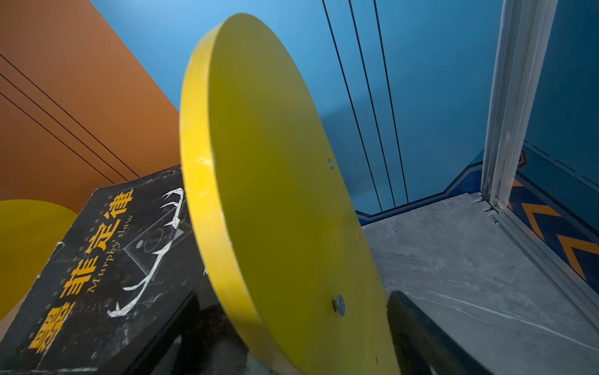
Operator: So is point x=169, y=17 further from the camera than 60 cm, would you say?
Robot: No.
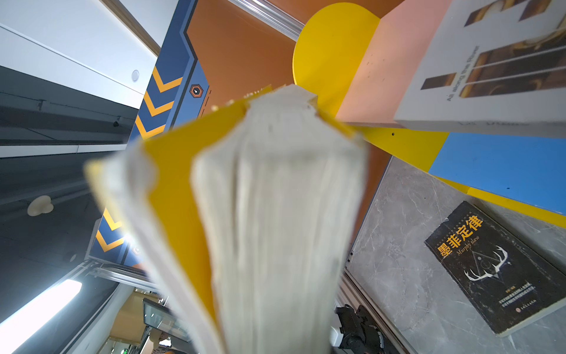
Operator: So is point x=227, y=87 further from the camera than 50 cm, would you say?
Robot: Yes.
